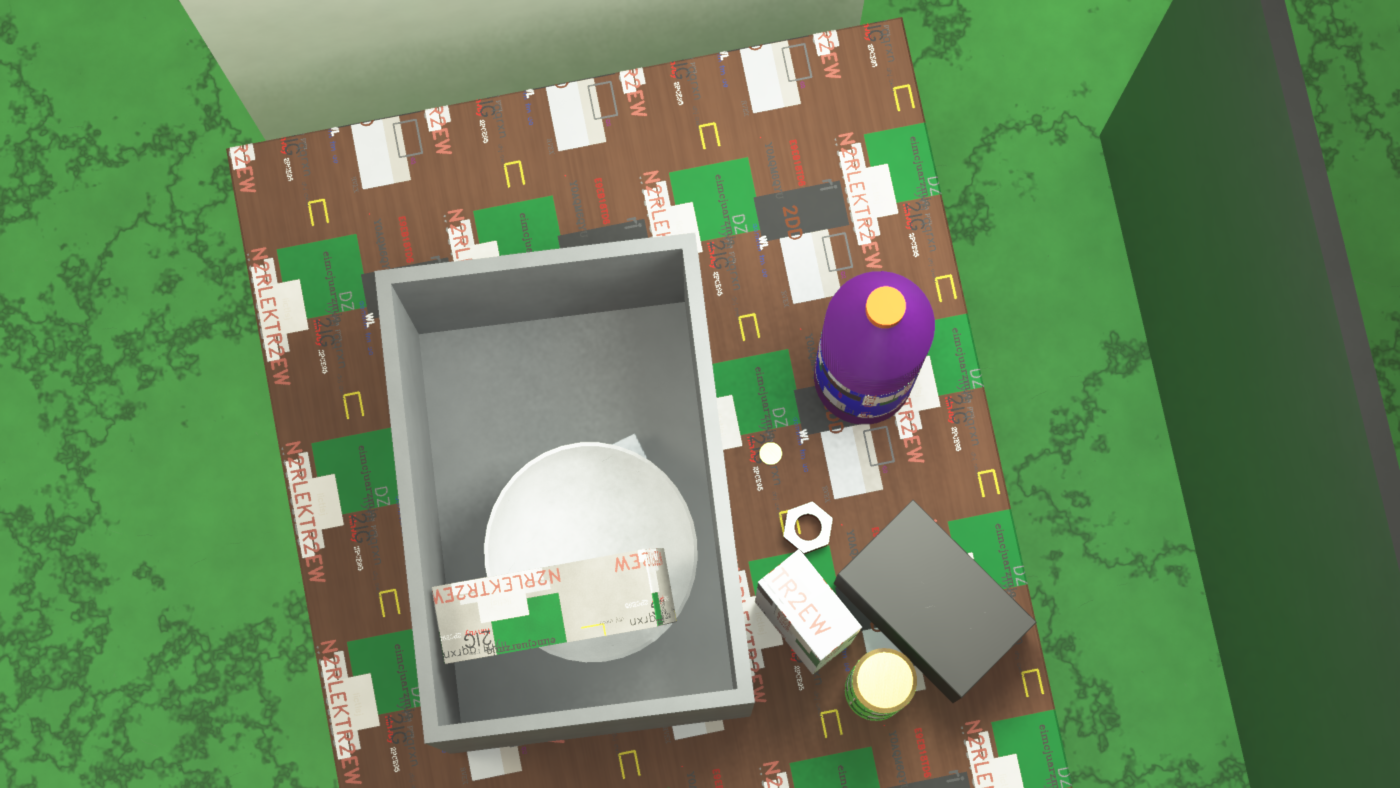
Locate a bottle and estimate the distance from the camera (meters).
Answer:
(872, 346), 2.157 meters

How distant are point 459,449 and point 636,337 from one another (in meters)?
0.184

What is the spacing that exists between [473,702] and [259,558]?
0.750m

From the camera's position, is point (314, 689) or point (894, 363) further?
point (314, 689)

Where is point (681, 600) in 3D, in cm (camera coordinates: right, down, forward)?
(-1.6, 17.6, 234.9)

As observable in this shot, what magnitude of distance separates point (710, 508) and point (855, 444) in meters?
0.139

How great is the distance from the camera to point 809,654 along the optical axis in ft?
7.436

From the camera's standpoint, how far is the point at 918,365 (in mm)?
2198

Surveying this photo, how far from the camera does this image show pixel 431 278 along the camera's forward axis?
7.268ft

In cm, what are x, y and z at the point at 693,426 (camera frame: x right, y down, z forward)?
(-0.6, 2.8, 241.4)

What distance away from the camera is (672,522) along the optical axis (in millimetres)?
2368

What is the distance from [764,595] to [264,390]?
1011 mm

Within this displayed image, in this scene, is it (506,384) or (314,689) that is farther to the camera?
(314,689)

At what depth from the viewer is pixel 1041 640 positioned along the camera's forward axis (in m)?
3.043

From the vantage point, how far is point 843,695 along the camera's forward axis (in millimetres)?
2378

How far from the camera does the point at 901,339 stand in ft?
7.068

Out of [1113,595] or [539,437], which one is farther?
[1113,595]

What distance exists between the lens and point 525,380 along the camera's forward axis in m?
2.422

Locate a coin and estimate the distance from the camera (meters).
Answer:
(770, 453), 2.411 meters
